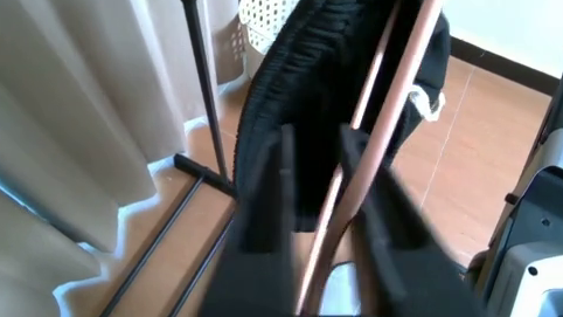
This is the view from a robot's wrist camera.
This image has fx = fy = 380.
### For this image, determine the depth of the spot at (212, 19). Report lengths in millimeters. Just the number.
1073

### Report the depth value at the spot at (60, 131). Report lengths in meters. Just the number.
0.781

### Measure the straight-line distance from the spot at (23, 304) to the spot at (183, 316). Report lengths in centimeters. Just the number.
38.8

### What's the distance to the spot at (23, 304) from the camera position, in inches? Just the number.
35.2

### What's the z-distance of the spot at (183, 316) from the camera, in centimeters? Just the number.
107.4

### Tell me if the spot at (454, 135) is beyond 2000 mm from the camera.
nope

